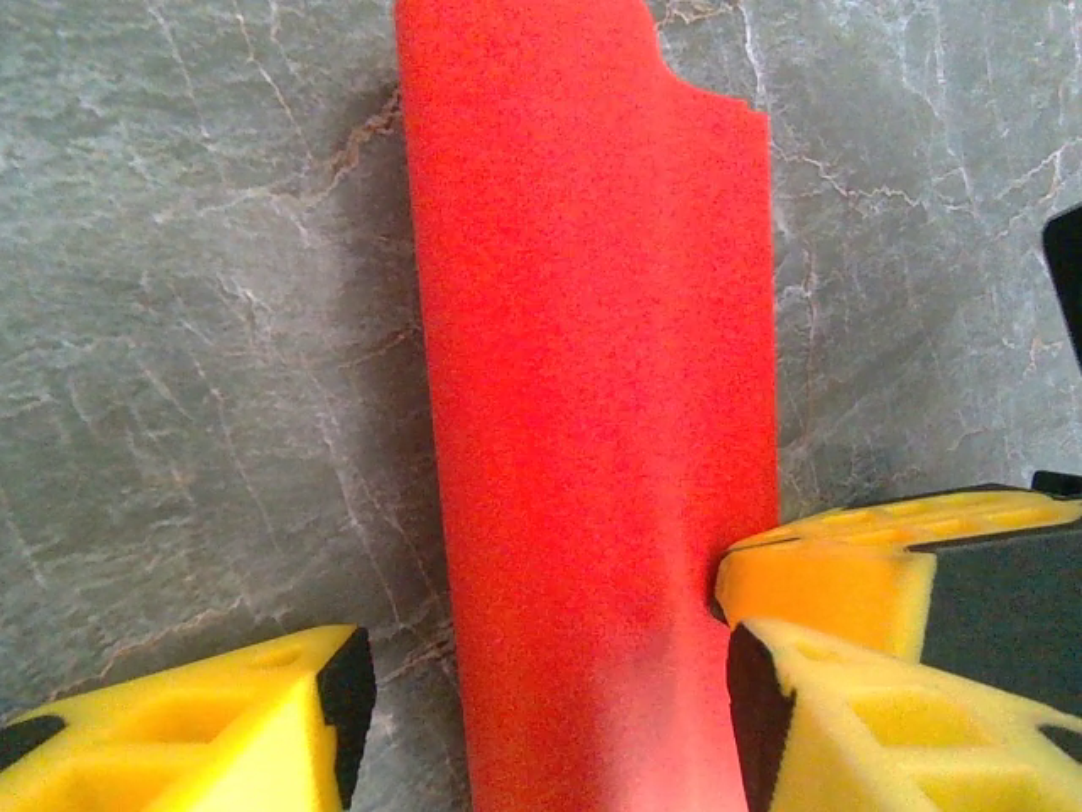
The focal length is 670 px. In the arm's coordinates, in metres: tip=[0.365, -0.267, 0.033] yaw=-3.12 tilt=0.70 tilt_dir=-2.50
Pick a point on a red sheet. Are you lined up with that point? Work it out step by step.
Red sheet: pixel (592, 193)
Where the gripper would land if lowered straight down: (540, 653)
Error right in the image ≈ 0.007 m
Error up in the image ≈ 0.063 m
Image right, in the arm's axes = (cos(yaw), sin(yaw)) = (cos(-3.12), sin(-3.12)) = (-1.000, -0.022)
Image up, in the arm's axes = (-sin(yaw), cos(yaw)) = (0.022, -1.000)
Move = error right × image right + error up × image up = 0.007 × (-1.000, -0.022) + 0.063 × (0.022, -1.000) = (-0.006, -0.063) m
Target = tip + move = (0.365, -0.267) + (-0.006, -0.063) = (0.359, -0.330) m
Distance to move = √((-0.006)² + (-0.063)²) = 0.063 m
Lined up (within 0.02 m)? 0.063 ≥ 0.02, so no
